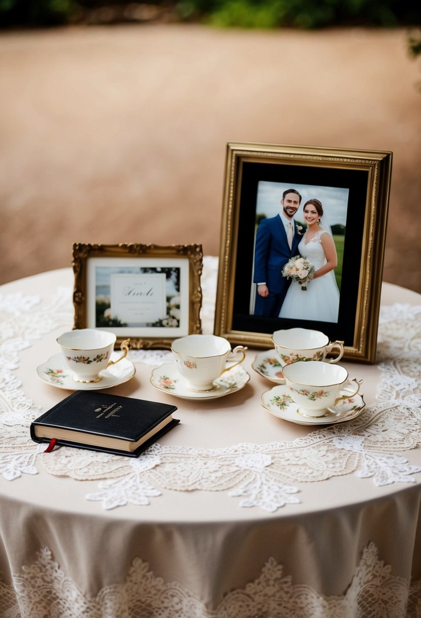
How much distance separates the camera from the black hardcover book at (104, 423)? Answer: 125 cm.
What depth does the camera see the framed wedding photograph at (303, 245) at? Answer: 148 cm.
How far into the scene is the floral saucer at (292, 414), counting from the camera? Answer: 131 cm.
